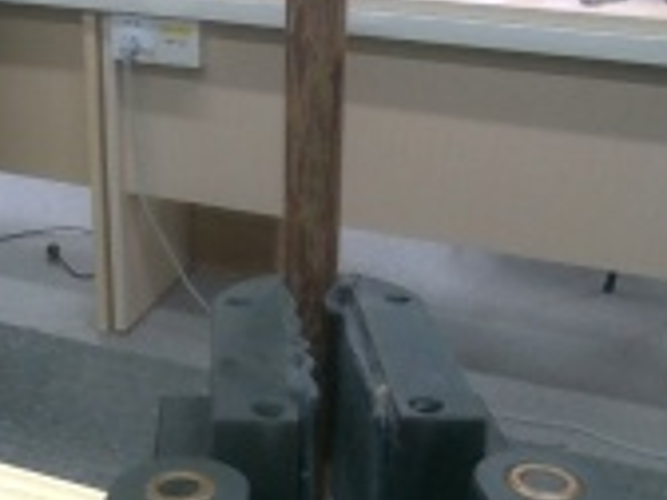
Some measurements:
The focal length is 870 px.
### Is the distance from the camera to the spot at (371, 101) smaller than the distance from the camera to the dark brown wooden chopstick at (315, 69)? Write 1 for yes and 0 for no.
0

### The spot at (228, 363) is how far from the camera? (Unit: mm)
Around 85 millimetres

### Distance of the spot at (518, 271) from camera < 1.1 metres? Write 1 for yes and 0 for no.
0

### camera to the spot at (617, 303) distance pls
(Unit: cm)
Around 215.3 centimetres

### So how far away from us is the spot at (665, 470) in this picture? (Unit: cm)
Around 157.8 centimetres

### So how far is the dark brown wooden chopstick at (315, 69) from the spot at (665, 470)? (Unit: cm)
Around 164.4 centimetres

